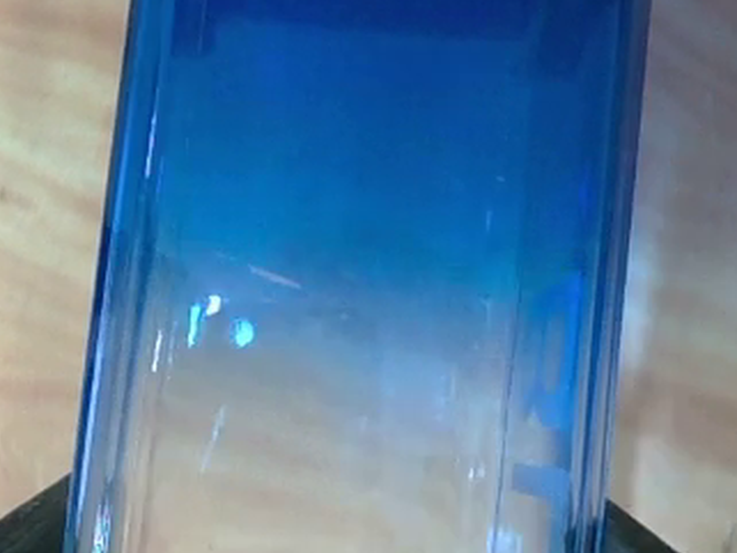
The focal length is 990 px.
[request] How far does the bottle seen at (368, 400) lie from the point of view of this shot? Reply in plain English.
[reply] 117 millimeters from the camera.
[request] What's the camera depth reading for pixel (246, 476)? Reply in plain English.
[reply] That's 117 millimeters.
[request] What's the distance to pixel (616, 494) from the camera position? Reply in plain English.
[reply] 214 millimeters, roughly.
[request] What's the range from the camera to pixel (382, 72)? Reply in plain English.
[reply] It's roughly 118 millimeters from the lens.
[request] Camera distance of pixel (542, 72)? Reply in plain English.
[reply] About 119 millimeters from the camera.
